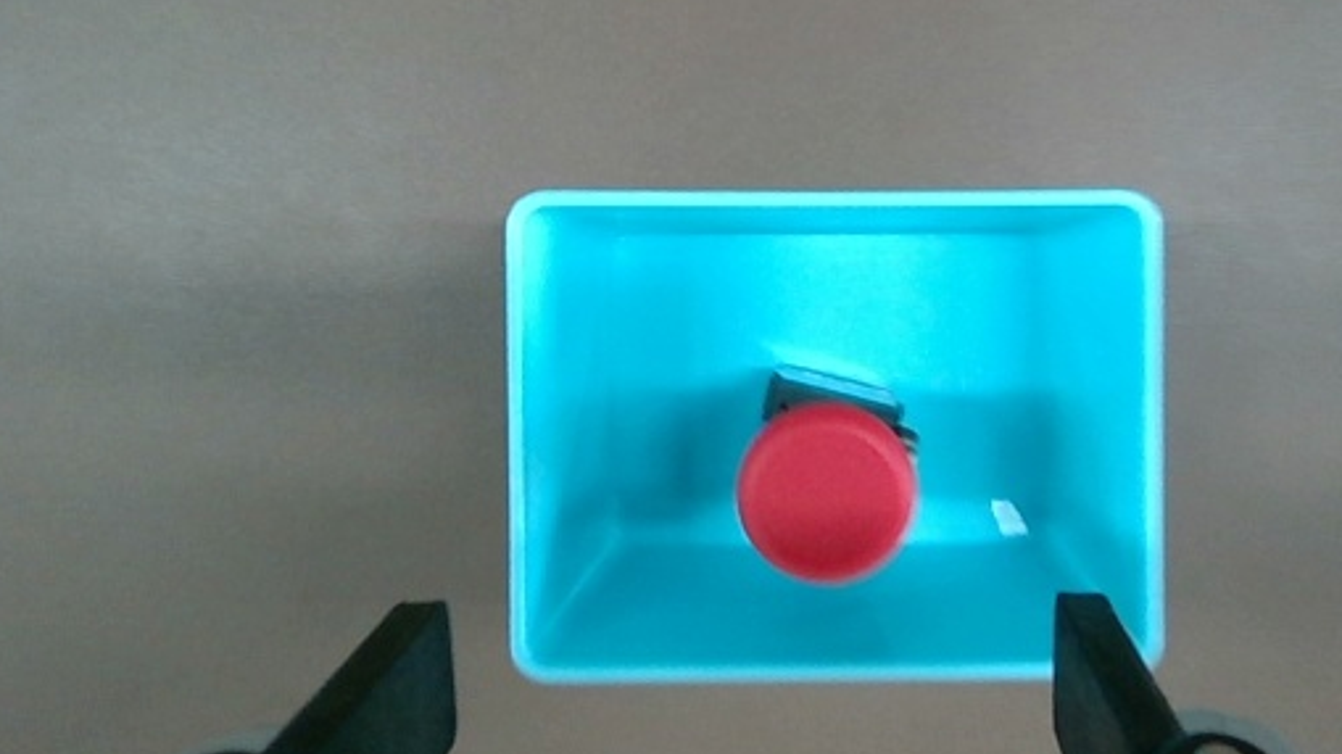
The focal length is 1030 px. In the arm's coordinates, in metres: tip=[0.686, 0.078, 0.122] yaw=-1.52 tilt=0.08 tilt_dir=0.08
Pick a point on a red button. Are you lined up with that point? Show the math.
Red button: at (831, 494)
Where the gripper would land: (775, 526)
Gap right in the image ≈ 0.011 m
Gap up in the image ≈ 0.006 m
Image right, in the arm's axes = (cos(yaw), sin(yaw)) = (cos(-1.52), sin(-1.52)) = (0.051, -0.999)
Image up, in the arm's axes = (-sin(yaw), cos(yaw)) = (0.999, 0.051)
Move = gap right × image right + gap up × image up = 0.011 × (0.051, -0.999) + 0.006 × (0.999, 0.051) = (0.007, -0.011) m
Target = tip + move = (0.686, 0.078) + (0.007, -0.011) = (0.693, 0.067) m
Distance to move = √(0.007² + (-0.011)²) = 0.013 m
Lined up (within 0.02 m)? 0.013 < 0.02, so yes
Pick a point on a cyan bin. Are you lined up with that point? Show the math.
Cyan bin: at (831, 214)
Where the gripper would land: (775, 526)
Gap right in the image ≈ 0.013 m
Gap up in the image ≈ 0.066 m
Image right, in the arm's axes = (cos(yaw), sin(yaw)) = (cos(-1.52), sin(-1.52)) = (0.051, -0.999)
Image up, in the arm's axes = (-sin(yaw), cos(yaw)) = (0.999, 0.051)
Move = gap right × image right + gap up × image up = 0.013 × (0.051, -0.999) + 0.066 × (0.999, 0.051) = (0.067, -0.010) m
Target = tip + move = (0.686, 0.078) + (0.067, -0.010) = (0.753, 0.068) m
Distance to move = √(0.067² + (-0.010)²) = 0.068 m
Lined up (within 0.02 m)? 0.068 ≥ 0.02, so no
